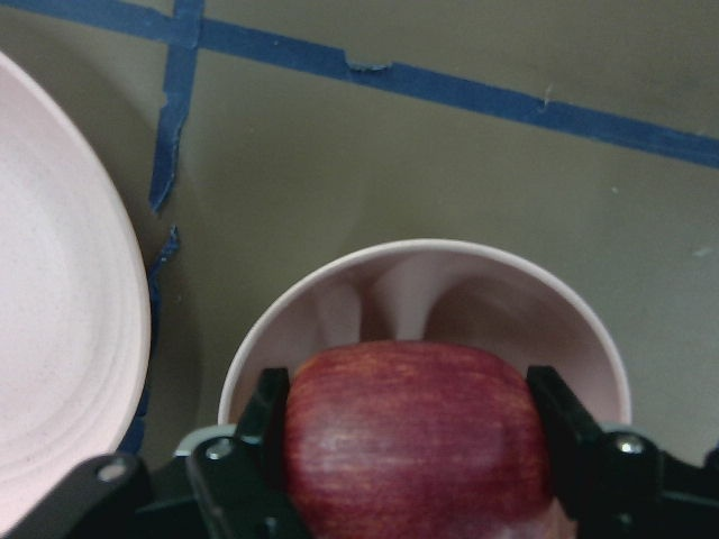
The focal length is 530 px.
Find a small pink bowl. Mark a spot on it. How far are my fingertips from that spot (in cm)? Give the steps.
Where the fingertips would meet: at (406, 395), depth ≈ 15.9 cm
Small pink bowl: at (472, 282), depth ≈ 18.6 cm
Ahead = object depth − fingertip depth = 18.6 − 15.9 = 2.7 cm
Right of the fingertips ≈ 2.5 cm
Down from the fingertips ≈ -3.3 cm
Total distance = √(ahead² + right² + down²) = √(2.7² + 2.5² + (-3.3)²) = 4.9 cm
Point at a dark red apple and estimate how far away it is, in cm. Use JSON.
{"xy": [410, 431], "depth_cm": 11.8}
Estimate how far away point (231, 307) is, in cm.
19.7
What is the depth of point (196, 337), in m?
0.200
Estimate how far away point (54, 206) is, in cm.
18.0
